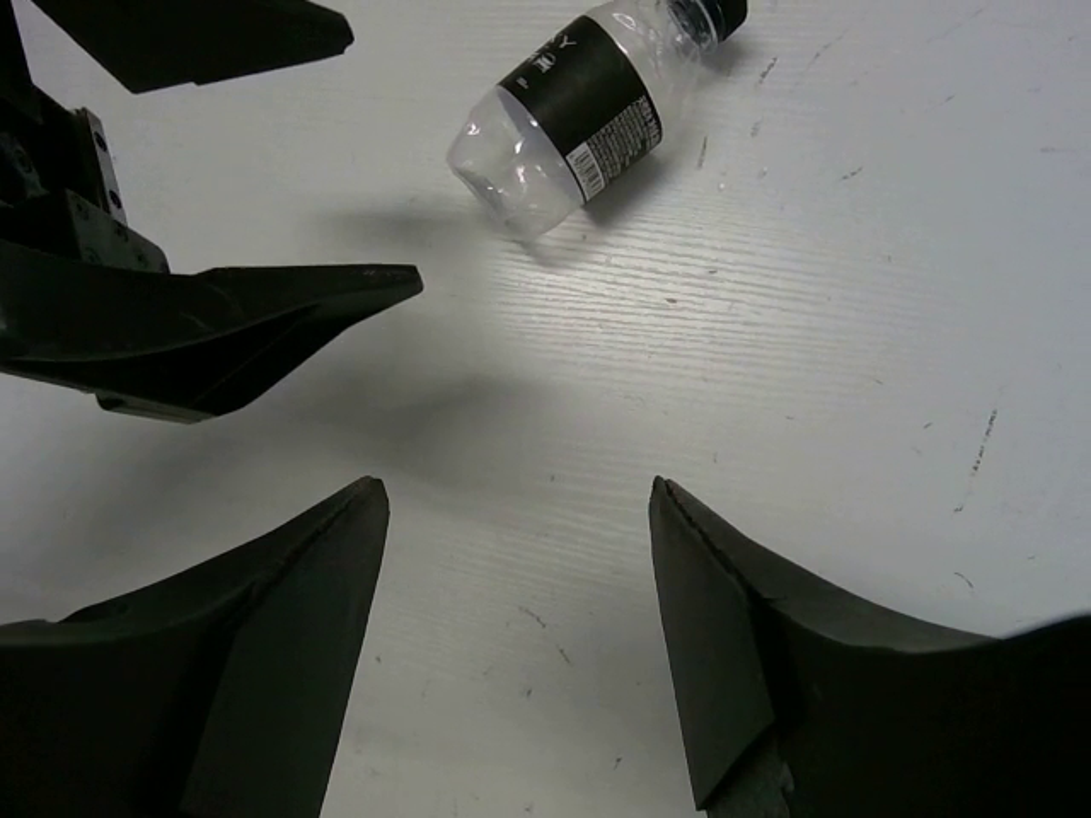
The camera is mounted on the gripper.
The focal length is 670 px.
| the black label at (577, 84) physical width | 1.6 inches |
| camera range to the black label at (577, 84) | 10.0 inches |
